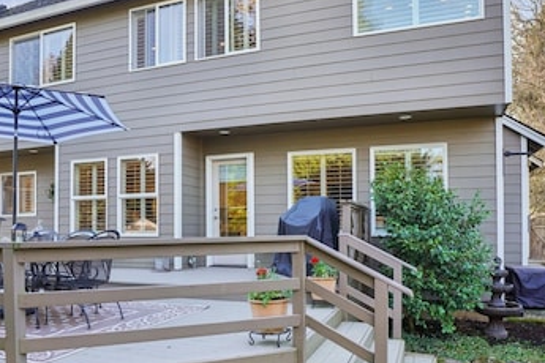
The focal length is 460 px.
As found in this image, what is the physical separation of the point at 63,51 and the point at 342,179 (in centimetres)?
609

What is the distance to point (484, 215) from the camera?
6.08 metres

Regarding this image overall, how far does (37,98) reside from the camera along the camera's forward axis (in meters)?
5.14

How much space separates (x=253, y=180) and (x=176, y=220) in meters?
1.58

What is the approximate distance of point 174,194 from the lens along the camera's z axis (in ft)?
26.8

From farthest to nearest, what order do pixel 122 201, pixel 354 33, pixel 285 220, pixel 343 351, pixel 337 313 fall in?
pixel 122 201
pixel 354 33
pixel 285 220
pixel 337 313
pixel 343 351

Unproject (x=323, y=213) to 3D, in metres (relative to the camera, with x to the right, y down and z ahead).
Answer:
(0.65, 0.44, 6.23)

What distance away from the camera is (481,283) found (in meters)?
5.78

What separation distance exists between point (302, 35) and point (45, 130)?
415 cm

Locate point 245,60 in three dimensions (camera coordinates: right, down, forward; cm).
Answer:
(-48, -197, 786)

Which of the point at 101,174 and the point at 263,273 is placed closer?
the point at 263,273

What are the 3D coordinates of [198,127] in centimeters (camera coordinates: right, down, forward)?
(-131, -93, 806)

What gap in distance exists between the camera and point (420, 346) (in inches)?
221

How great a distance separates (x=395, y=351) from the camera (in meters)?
4.59

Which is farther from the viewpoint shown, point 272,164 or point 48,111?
point 272,164

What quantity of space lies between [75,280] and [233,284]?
6.62ft

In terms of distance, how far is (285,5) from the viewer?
7737mm

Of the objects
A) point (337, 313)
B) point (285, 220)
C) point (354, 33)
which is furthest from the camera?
point (354, 33)

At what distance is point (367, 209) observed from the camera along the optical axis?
7116mm

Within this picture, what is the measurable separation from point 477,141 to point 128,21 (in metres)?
6.36

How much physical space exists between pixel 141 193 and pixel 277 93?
3111 millimetres

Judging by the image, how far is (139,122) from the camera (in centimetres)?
849

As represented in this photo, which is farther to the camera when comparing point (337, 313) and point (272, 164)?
point (272, 164)
